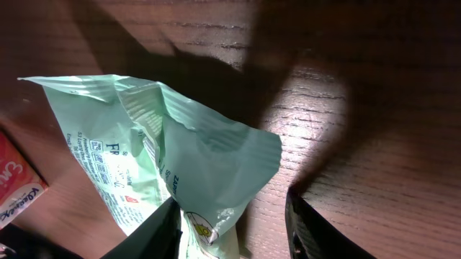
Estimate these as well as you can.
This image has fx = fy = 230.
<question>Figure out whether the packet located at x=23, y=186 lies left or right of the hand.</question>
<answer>Left</answer>
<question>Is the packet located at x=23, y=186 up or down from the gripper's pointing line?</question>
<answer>Down</answer>
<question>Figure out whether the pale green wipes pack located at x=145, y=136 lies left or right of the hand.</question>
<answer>Left</answer>
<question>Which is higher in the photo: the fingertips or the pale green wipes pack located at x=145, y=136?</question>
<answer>The pale green wipes pack located at x=145, y=136</answer>
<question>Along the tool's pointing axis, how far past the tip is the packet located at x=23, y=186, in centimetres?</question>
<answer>7.4 centimetres</answer>
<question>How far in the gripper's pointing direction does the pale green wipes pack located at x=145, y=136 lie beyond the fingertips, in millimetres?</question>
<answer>9 millimetres</answer>
